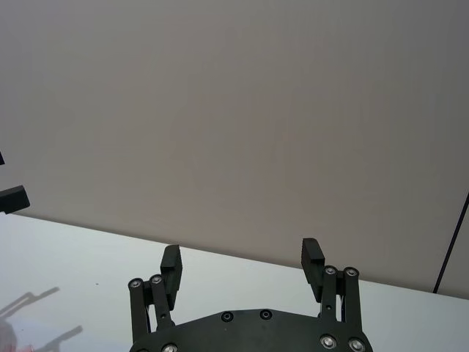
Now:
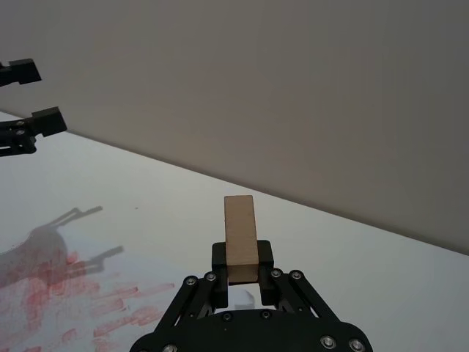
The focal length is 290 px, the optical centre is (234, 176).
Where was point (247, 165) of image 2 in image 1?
[206, 232]
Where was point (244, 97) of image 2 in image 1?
[198, 170]
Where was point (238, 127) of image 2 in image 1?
[195, 197]
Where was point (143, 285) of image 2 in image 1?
out of view
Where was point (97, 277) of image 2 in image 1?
out of view
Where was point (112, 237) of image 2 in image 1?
[70, 320]
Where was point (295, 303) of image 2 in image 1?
on the gripper
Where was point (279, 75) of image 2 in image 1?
[227, 150]
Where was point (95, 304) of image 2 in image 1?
out of view
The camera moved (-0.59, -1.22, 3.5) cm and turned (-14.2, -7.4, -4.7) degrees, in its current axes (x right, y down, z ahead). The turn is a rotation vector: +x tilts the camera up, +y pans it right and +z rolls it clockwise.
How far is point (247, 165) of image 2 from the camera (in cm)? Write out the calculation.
Match in image 1: (206, 232)
Lens distortion: small
Corrected for the turn = (206, 232) rotated by (14.2, 7.4, 4.7) degrees = (242, 158)
Parallax in y = 158 - 165 = -7 px, too small to triangulate
Estimated depth ~ 43.2 cm
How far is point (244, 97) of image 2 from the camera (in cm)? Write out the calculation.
Match in image 1: (198, 170)
Lens distortion: small
Corrected for the turn = (198, 170) rotated by (14.2, 7.4, 4.7) degrees = (239, 95)
Parallax in x = 239 - 244 = -5 px, too small to triangulate
Estimated depth ~ 37.2 cm
